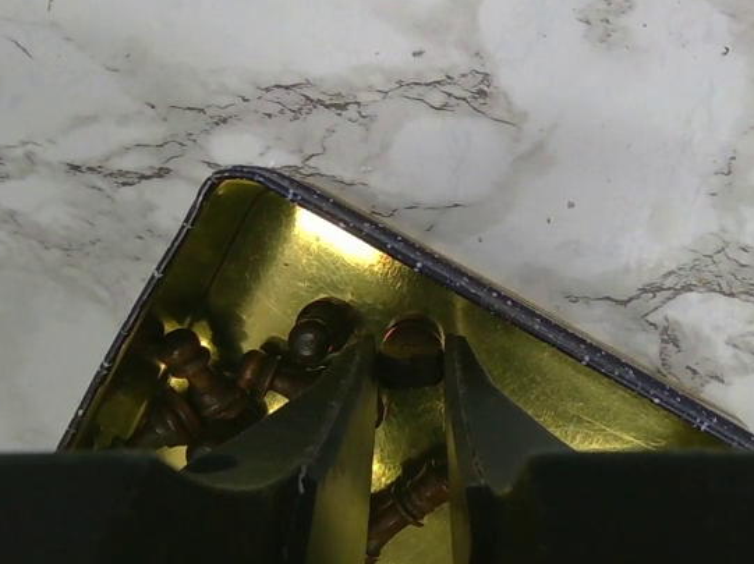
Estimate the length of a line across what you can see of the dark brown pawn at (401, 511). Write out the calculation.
Real size ≈ 1.3 cm
Edge pixels: (382, 490), (414, 526)
Size in pixels = √((414 - 382)² + (526 - 490)²) = 48 px
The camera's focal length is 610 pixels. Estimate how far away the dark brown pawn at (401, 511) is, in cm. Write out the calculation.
Depth = focal length · real size / size in pixels = 610 · 1.3 / 48 = 16.5 cm
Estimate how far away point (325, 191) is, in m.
0.17
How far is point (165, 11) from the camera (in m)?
0.17
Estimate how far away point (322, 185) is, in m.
0.18
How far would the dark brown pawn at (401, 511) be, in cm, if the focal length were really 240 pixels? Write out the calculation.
Depth = focal length · real size / size in pixels = 240 · 1.3 / 48 = 6.5 cm
